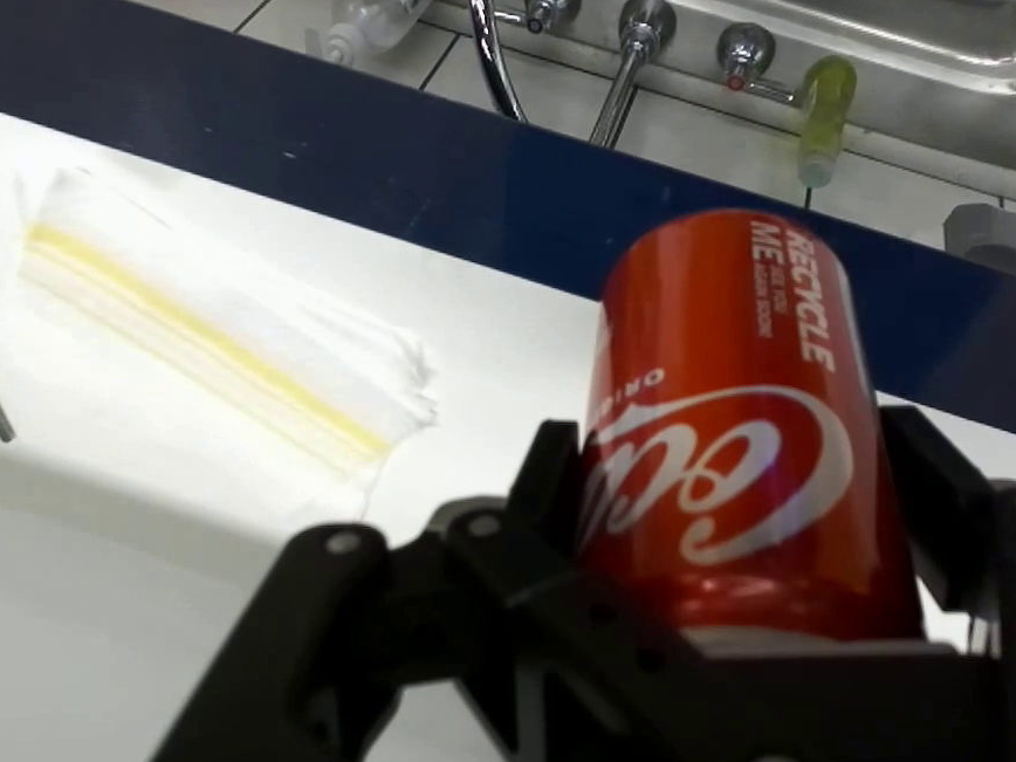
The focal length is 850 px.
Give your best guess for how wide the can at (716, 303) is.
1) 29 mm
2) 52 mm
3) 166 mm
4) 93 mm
2) 52 mm
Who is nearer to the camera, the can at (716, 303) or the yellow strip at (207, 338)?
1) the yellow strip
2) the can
2) the can
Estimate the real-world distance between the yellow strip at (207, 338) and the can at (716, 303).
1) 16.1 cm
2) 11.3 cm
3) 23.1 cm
3) 23.1 cm
